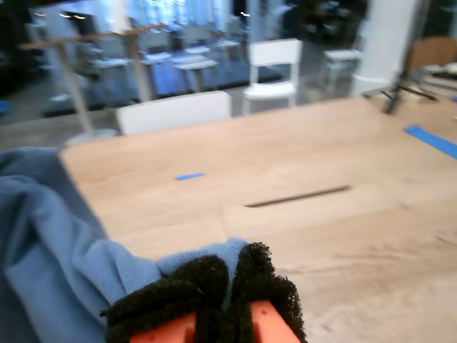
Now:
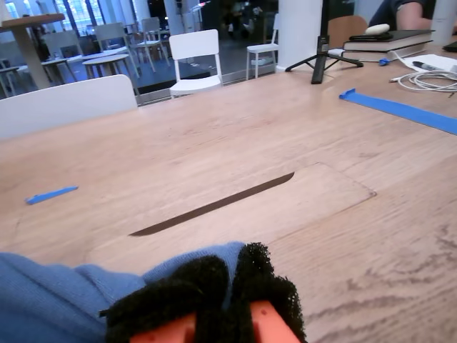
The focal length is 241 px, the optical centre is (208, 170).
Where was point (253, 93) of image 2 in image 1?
[329, 115]
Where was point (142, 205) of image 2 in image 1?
[248, 190]
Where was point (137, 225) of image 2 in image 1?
[248, 201]
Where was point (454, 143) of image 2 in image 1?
out of view
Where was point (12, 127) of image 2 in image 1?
[143, 124]
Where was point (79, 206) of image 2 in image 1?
[209, 185]
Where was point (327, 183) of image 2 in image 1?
[375, 195]
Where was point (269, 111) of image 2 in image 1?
[341, 135]
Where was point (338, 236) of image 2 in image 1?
[372, 225]
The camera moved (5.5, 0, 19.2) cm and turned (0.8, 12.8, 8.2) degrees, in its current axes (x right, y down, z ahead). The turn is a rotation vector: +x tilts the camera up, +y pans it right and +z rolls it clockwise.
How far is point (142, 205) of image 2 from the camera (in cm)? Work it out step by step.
In image 1: (248, 190)
Lens distortion: small
Without the rotation = (248, 190) rotated by (-0.8, -12.8, -8.2) degrees = (197, 191)
Shift in x = 197 - 142 = 55 px
Pixels from centre = 197 - 208 = -11 px
Depth = (focal length × move right - pixels from centre × move ahead) / shift = (241 × 5.5 - (-11) × 19.2) / 55 = (1325.5 - (-211.2)) / 55 = 1536.7 / 55 = 27.9 cm
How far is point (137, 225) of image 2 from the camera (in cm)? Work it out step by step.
In image 1: (248, 201)
Lens distortion: small
Without the rotation = (248, 201) rotated by (-0.8, -12.8, -8.2) degrees = (198, 202)
Shift in x = 198 - 137 = 61 px
Pixels from centre = 198 - 208 = -10 px
Depth = (focal length × move right - pixels from centre × move ahead) / shift = (241 × 5.5 - (-10) × 19.2) / 61 = (1325.5 - (-192)) / 61 = 1517.5 / 61 = 24.9 cm
